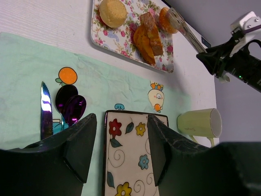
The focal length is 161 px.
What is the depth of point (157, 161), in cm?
9.7
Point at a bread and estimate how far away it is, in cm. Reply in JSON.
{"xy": [165, 21], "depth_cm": 49.5}
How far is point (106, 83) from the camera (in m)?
0.356
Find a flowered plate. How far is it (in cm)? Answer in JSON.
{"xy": [135, 163], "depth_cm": 37.2}
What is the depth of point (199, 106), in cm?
63.6
